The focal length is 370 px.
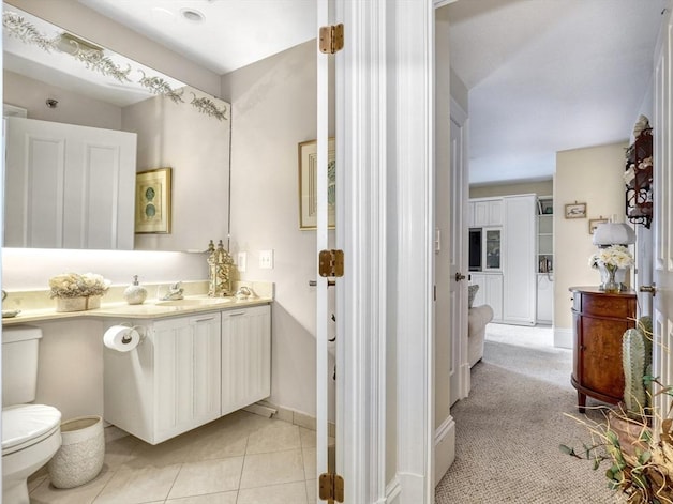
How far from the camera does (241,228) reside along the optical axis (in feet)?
9.05

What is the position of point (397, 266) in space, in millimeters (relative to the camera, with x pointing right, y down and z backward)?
(246, 61, -1486)

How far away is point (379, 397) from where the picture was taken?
4.49 ft

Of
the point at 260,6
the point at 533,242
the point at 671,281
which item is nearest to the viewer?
the point at 671,281

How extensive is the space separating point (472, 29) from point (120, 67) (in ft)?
7.17

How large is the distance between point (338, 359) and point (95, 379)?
5.06 ft

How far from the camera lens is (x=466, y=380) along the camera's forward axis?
302 cm

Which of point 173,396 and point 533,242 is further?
point 533,242

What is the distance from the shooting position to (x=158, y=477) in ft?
6.27

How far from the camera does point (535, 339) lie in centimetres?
514

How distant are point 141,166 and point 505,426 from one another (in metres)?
2.96

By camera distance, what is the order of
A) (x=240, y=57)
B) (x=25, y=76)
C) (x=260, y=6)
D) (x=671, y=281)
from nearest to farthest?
(x=671, y=281), (x=25, y=76), (x=260, y=6), (x=240, y=57)

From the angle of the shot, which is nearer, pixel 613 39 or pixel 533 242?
pixel 613 39

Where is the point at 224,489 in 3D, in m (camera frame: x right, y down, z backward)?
(-0.56, 1.20, -1.84)

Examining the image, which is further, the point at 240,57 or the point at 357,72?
the point at 240,57

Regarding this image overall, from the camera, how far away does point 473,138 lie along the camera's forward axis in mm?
4415

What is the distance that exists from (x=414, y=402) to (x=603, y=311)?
194cm

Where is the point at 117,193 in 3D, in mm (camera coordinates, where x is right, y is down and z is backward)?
(-1313, -353, -2192)

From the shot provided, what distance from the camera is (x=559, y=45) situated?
2.47 meters

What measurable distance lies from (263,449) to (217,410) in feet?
1.21

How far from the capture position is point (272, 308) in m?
2.62

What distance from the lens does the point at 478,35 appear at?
7.83 feet

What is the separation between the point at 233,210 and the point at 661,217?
2505 millimetres
